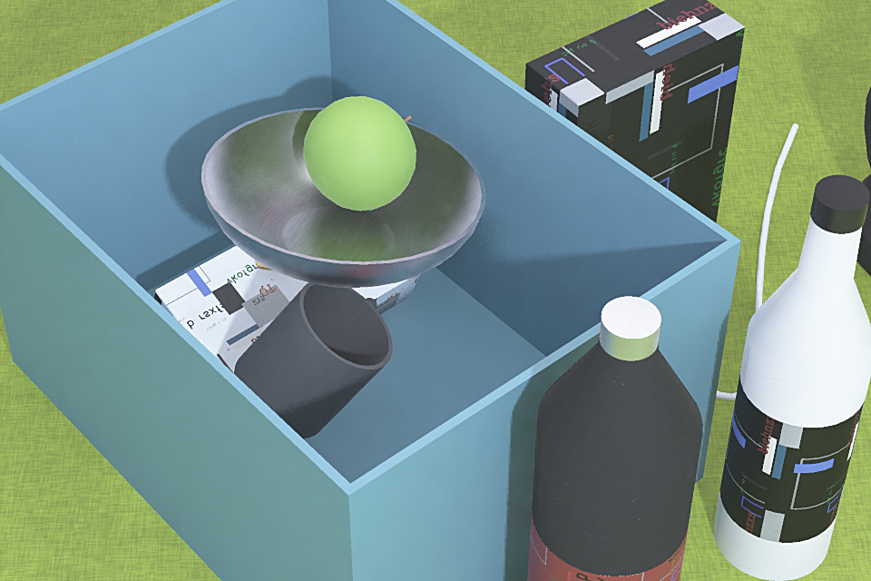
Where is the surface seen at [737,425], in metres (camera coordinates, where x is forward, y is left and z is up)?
(1.124, -0.185, -0.083)

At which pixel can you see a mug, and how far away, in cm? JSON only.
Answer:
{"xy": [308, 364], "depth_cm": 115.1}

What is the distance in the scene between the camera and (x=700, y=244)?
43.97 inches

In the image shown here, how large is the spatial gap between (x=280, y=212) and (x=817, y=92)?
0.54 metres

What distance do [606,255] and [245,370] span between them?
24.8 cm

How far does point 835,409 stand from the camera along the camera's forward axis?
1073 mm

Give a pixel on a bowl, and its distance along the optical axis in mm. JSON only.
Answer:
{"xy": [307, 221], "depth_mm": 1235}

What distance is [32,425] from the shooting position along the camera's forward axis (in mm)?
1281

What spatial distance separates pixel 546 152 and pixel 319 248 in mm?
162

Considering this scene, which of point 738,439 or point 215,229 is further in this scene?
point 215,229

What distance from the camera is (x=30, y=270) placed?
1194 millimetres

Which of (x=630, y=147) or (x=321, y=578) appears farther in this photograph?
(x=630, y=147)

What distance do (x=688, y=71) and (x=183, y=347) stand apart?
0.42 meters

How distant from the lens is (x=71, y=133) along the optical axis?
4.046ft

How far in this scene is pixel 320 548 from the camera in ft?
3.35

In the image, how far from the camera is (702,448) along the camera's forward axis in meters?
1.22

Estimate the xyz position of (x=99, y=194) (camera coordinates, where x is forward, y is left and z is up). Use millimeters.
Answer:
(1283, 236, 67)

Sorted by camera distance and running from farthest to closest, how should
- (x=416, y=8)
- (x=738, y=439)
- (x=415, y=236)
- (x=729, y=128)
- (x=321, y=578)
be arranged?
(x=416, y=8) > (x=729, y=128) > (x=415, y=236) > (x=738, y=439) > (x=321, y=578)

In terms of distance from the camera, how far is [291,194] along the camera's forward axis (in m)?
1.25
